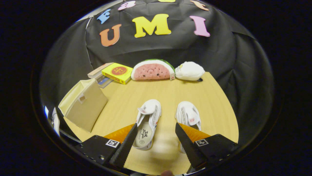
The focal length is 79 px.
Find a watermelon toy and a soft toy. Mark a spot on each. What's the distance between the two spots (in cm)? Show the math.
Watermelon toy: pixel (152, 70), depth ≈ 48.6 cm
Soft toy: pixel (190, 71), depth ≈ 44.4 cm
Offset in the image plane ≈ 23.4 cm
Depth offset = 48.6 - 44.4 = 4.2 cm
Straight-line distance = √(offset in the image plane² + depth offset²) = √(23.4² + 4.2²) = 23.8 cm
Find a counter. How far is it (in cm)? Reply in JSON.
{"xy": [158, 92], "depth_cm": 43.3}
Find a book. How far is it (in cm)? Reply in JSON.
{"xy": [117, 72], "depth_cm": 53.9}
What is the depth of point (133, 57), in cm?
72.8
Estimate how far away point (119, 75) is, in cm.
52.2
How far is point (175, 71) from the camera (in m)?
0.517
